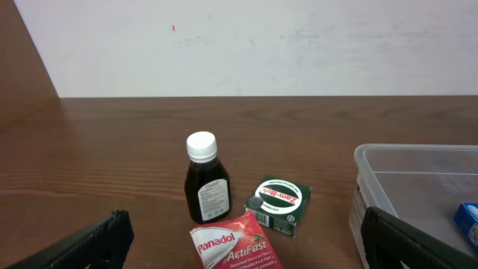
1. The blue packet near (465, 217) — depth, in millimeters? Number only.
256
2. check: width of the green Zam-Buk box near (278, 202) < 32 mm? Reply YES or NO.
NO
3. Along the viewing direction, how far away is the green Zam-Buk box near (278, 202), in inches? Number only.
11.1
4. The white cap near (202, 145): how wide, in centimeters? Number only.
2.9
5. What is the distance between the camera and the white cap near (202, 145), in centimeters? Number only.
24.3
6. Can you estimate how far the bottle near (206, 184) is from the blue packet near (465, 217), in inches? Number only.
10.9
